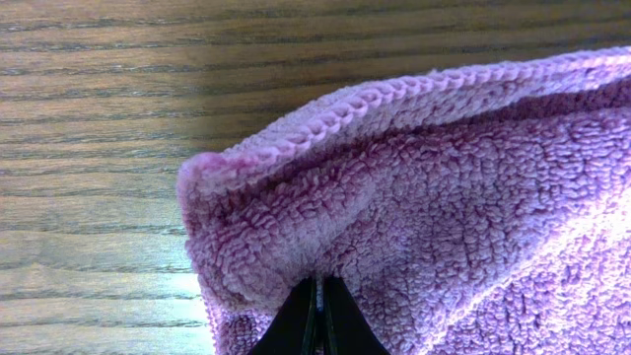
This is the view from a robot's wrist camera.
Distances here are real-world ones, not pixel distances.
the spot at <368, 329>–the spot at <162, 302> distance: 7.0 centimeters
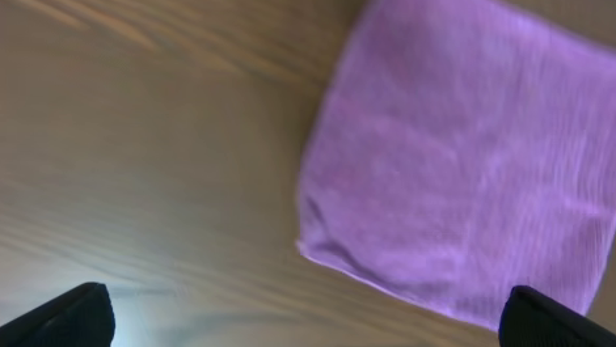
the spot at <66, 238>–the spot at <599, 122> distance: 48.9 centimeters
